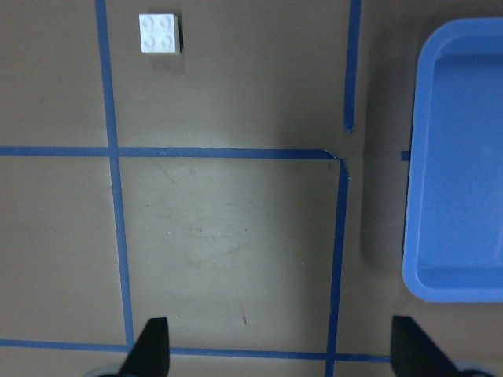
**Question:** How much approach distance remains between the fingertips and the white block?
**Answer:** Around 19.4 centimeters.

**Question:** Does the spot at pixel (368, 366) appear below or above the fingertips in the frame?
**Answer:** Below.

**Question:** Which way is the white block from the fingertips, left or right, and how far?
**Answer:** Left: 10.0 centimeters.

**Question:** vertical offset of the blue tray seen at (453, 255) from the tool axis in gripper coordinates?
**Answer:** Down: 4.0 centimeters.

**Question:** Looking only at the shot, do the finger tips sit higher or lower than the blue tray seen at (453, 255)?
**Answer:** Lower.

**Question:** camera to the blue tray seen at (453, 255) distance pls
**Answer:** Around 39.4 centimeters.

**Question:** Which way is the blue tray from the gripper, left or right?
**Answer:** Right.

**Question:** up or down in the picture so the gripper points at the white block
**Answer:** Up.

